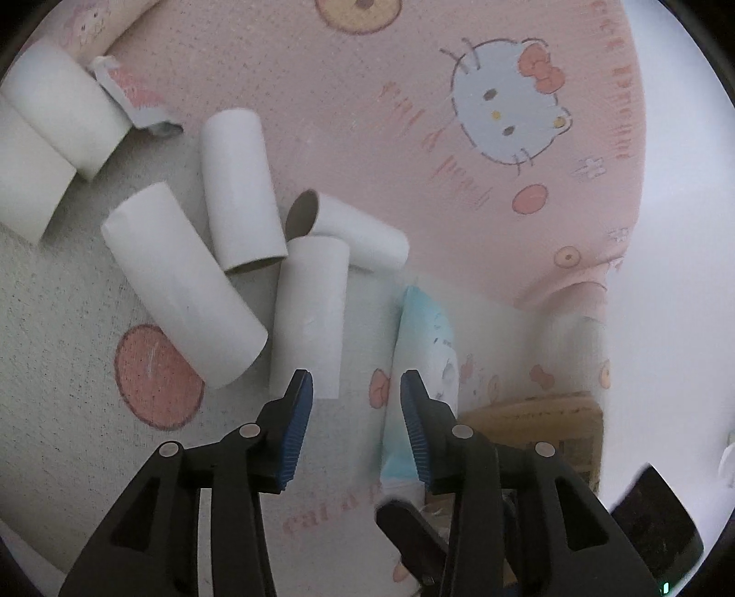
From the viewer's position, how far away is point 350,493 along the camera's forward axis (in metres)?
0.199

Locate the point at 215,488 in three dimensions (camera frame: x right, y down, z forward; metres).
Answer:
(-0.036, 0.044, 0.051)

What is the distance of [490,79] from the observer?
190 mm

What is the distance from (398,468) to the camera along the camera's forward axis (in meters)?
0.208

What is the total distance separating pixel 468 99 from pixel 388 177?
0.121m

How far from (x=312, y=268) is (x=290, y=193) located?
8.0cm

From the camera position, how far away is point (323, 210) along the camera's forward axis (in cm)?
17.5

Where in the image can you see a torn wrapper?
[133, 99]

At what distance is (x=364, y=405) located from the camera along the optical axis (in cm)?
23.2

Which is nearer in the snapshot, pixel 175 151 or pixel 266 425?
pixel 266 425

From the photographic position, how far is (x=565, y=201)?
0.352 m

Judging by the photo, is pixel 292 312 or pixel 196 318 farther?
pixel 292 312

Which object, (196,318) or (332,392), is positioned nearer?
(196,318)

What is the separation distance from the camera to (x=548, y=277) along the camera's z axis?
0.495 meters

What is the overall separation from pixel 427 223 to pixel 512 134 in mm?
161

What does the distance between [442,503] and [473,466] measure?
265 millimetres

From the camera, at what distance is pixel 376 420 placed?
0.780 ft

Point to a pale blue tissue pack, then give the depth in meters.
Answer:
[425,349], 0.244 meters

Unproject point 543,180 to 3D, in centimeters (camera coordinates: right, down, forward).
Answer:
(26.1, -18.1, 31.9)
